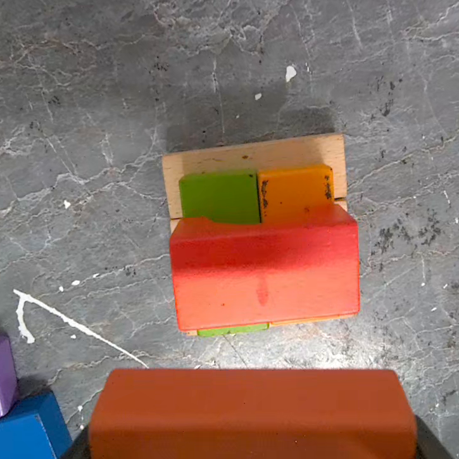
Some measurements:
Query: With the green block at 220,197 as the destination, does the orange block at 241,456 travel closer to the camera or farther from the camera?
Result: farther
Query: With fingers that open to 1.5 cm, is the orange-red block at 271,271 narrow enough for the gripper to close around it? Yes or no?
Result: no
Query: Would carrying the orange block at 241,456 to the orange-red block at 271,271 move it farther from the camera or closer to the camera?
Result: farther
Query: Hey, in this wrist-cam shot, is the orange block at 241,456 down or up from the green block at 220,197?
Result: down
